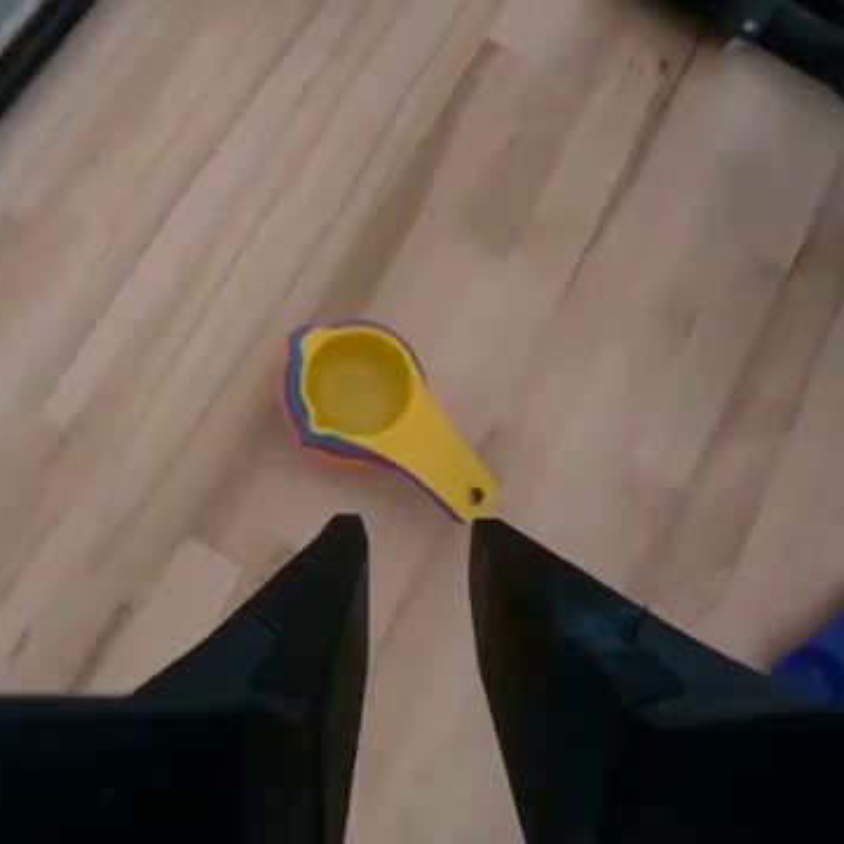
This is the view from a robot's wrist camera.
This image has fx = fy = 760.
Question: Please say distance from gripper finger tip until the yellow measuring cup.
A. 53.1cm
B. 85.9cm
C. 32.8cm
D. 20.3cm
Answer: C

